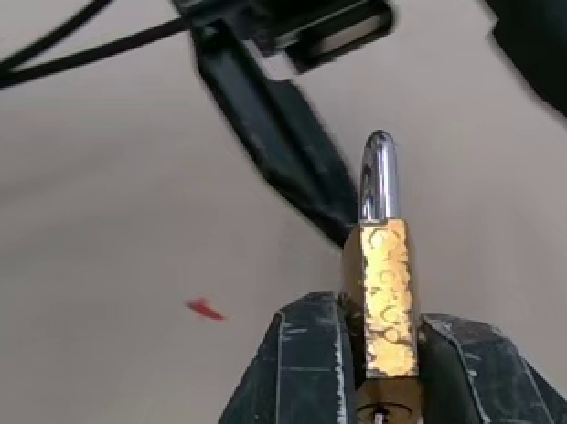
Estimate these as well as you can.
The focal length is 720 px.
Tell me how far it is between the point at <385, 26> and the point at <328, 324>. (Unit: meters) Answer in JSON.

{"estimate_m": 0.154}

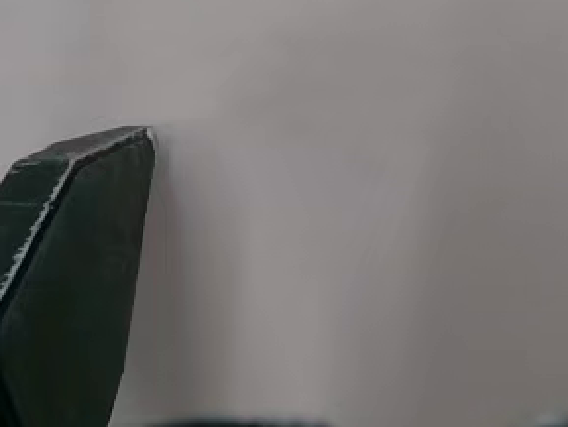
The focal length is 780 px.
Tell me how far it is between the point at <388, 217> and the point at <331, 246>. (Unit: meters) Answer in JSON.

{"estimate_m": 0.009}

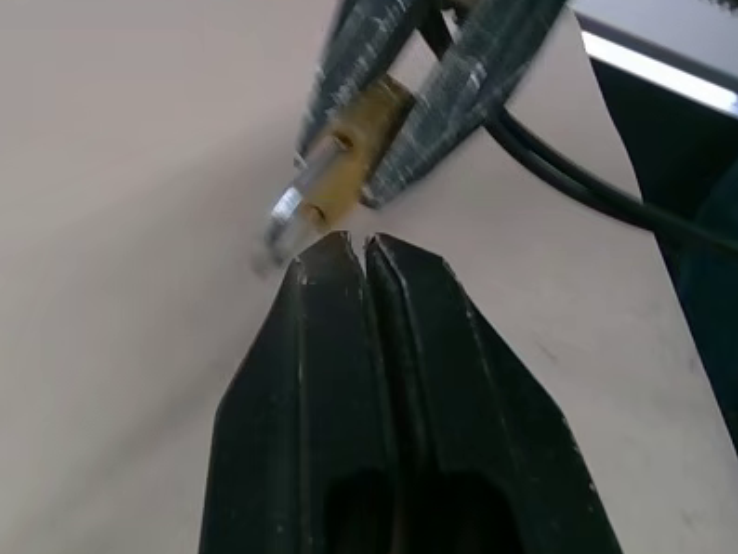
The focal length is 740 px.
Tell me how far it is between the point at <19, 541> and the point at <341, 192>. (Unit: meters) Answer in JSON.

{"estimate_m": 0.128}

